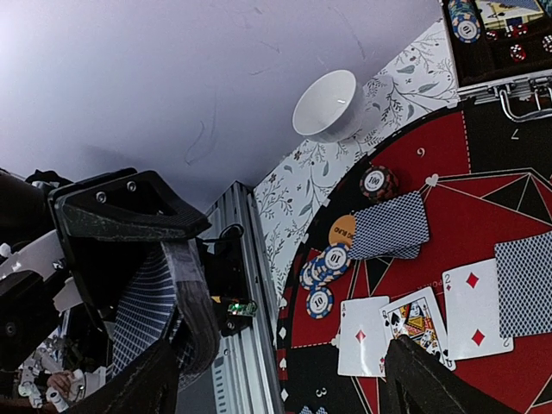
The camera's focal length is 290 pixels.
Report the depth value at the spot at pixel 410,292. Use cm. 26.4 centimetres
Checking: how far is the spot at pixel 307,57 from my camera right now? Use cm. 46.5 centimetres
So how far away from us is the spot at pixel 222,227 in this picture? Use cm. 59.5 centimetres
